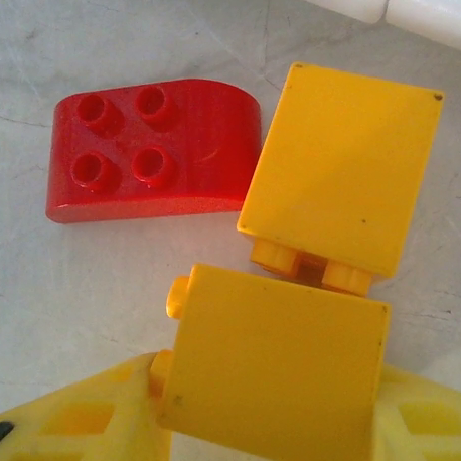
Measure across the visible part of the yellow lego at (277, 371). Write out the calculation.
Actual size: about 3.8 cm
Edge pixels: (173, 350), (375, 392)
Apparent size = sqrt((375 - 173)^2 + (392 - 350)^2) = 206 px
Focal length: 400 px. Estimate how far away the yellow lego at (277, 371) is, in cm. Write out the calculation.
Depth = focal length * actual size / apparent size = 400 * 3.8 / 206 = 7.4 cm
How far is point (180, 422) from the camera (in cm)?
7.4
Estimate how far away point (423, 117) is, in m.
0.077
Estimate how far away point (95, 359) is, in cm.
11.2
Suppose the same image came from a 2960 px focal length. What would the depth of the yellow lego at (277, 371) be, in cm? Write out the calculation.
Depth = focal length * actual size / apparent size = 2960 * 3.8 / 206 = 54.6 cm
